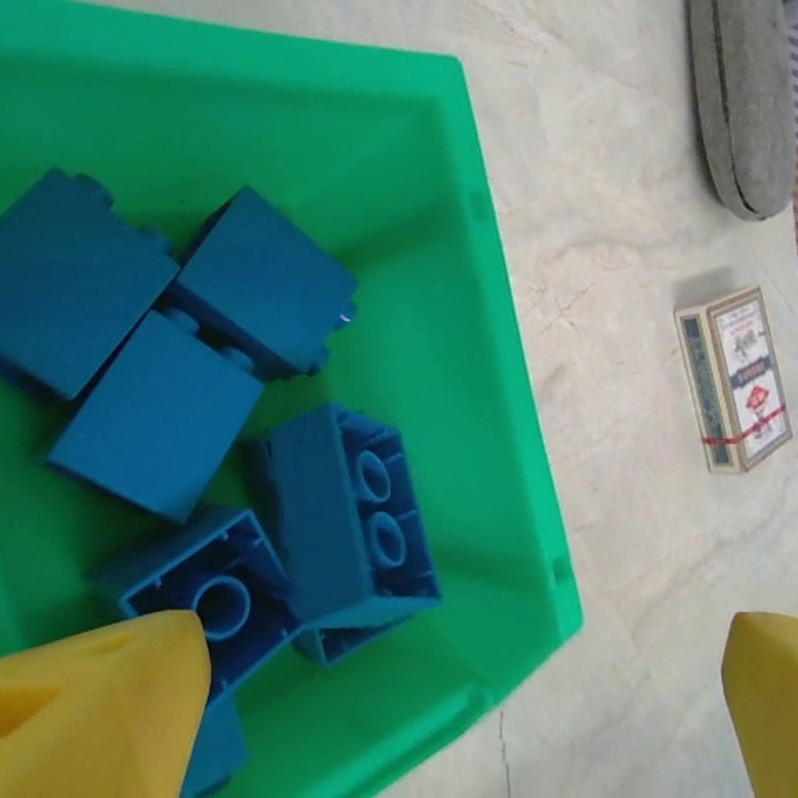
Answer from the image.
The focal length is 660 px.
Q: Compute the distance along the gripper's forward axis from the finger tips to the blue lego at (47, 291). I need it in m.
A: 0.06
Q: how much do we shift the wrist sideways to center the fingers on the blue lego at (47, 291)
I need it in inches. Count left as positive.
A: 3
